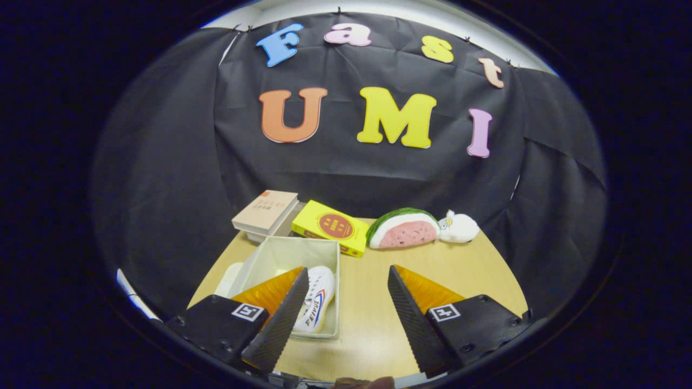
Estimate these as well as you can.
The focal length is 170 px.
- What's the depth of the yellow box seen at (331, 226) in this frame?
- Around 0.576 metres.
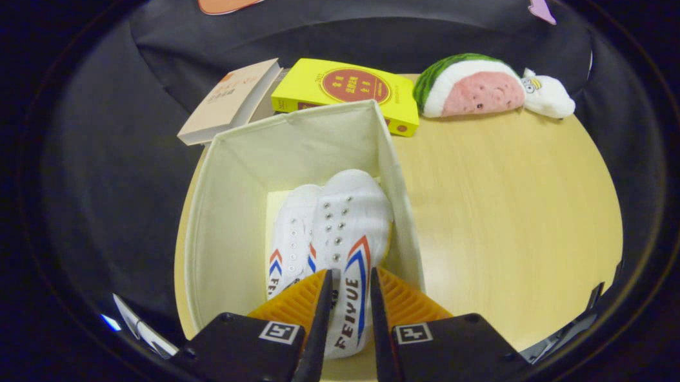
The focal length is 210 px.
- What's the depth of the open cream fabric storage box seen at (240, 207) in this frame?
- Around 0.242 metres.
